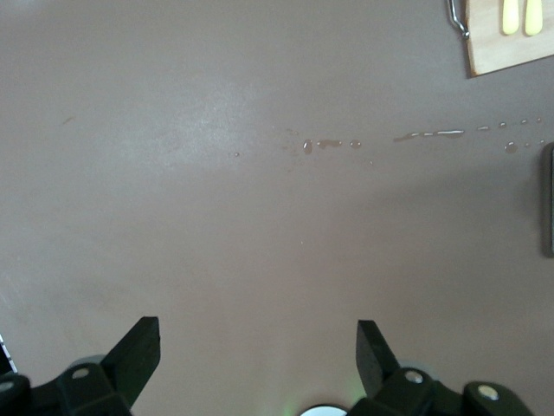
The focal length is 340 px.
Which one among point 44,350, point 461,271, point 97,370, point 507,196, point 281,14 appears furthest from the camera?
point 44,350

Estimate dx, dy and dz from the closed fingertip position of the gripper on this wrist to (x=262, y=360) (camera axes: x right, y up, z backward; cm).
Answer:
(-2.5, -24.6, -53.1)

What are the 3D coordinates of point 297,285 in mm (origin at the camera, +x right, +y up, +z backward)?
(34, -143, -650)

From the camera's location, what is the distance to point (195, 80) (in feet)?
1.896

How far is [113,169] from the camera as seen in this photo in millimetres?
628

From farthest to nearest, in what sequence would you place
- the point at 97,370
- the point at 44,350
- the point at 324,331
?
the point at 44,350 > the point at 324,331 > the point at 97,370

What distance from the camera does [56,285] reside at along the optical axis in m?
0.697

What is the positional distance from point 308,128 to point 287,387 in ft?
1.743

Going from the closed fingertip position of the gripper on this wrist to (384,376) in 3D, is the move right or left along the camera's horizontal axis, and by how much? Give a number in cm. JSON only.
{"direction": "right", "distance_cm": 4.6}

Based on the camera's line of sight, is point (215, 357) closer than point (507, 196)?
No

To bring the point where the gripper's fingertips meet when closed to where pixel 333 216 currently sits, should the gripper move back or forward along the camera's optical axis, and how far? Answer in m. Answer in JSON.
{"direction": "forward", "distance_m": 0.448}

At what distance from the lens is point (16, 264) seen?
2.277 ft

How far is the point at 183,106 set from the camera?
590 mm

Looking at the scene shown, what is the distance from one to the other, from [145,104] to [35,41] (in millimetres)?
220

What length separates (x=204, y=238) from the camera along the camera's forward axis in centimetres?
64.4

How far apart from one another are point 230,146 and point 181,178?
112mm

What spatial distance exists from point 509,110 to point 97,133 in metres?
0.717

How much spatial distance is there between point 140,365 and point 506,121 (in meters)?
0.636

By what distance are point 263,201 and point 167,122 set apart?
0.223 m

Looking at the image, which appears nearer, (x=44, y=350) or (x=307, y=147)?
(x=307, y=147)

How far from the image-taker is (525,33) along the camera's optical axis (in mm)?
505

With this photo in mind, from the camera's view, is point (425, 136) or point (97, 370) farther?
point (425, 136)

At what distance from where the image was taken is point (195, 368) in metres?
0.715

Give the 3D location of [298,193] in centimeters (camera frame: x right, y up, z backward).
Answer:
(3.3, 3.3, -60.9)

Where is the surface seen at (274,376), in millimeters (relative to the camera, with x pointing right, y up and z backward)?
(-10, -346, -702)

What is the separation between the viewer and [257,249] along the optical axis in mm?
640

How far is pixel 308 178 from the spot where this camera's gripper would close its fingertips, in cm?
45.7
